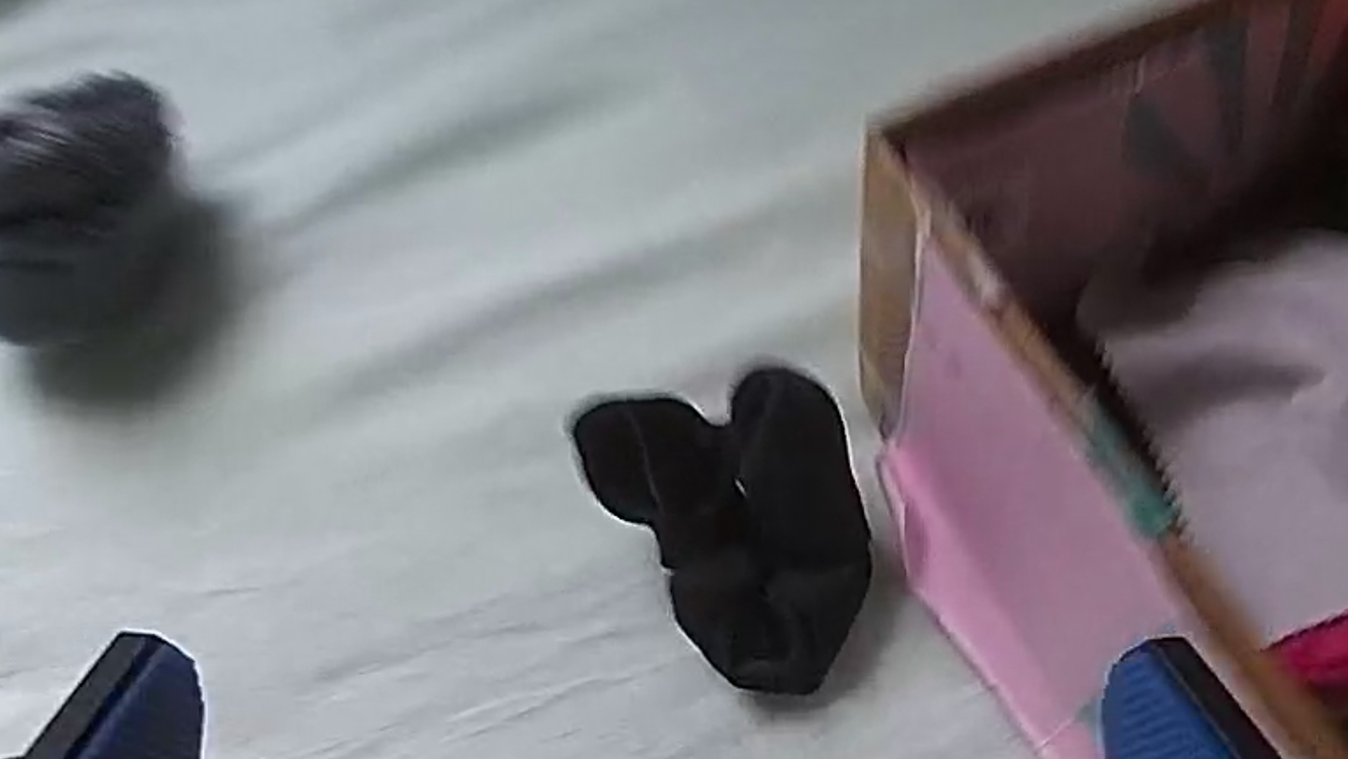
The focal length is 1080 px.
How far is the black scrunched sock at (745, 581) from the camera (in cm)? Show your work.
Physical size ~ 6.7 cm
Edges: (701, 411), (775, 696)
Size in the image = sqrt((775 - 701)**2 + (696 - 411)**2) = 294 px
Distance from the camera = focal length * physical size / size in the image = 1080 * 6.7 / 294 = 24.6 cm
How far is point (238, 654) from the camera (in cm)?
25.4
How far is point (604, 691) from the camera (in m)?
0.243
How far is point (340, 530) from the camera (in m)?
0.272
